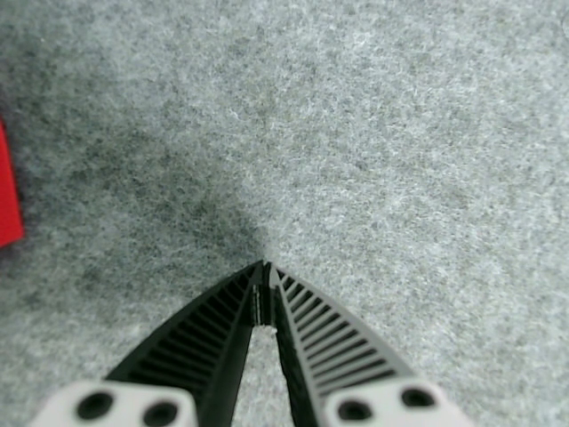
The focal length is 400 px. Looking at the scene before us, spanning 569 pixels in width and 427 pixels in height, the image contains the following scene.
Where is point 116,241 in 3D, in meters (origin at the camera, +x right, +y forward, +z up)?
(-0.050, 0.125, -0.010)

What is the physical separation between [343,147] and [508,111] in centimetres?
6.1

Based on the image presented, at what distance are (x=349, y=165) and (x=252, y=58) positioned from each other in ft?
0.15

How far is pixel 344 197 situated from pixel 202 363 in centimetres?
7.1

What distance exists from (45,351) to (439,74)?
0.508 feet

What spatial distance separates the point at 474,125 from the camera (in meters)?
0.14

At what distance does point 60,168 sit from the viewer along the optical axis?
122 mm

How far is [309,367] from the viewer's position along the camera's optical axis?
87 millimetres

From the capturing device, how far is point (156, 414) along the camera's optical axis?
7.1 centimetres

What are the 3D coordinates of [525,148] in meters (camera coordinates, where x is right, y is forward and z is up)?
(0.088, 0.144, 0.022)

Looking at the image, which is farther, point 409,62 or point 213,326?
point 409,62

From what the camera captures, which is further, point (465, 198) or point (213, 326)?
point (465, 198)

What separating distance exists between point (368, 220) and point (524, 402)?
8.9cm

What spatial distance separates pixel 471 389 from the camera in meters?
0.14

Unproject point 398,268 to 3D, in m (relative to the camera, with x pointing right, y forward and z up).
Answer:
(0.041, 0.138, -0.020)

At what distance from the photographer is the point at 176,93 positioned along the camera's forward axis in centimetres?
12.6

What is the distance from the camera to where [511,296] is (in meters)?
0.14

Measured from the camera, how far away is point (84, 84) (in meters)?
0.12

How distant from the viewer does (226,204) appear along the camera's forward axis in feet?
0.42

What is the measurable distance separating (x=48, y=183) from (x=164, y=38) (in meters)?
0.06
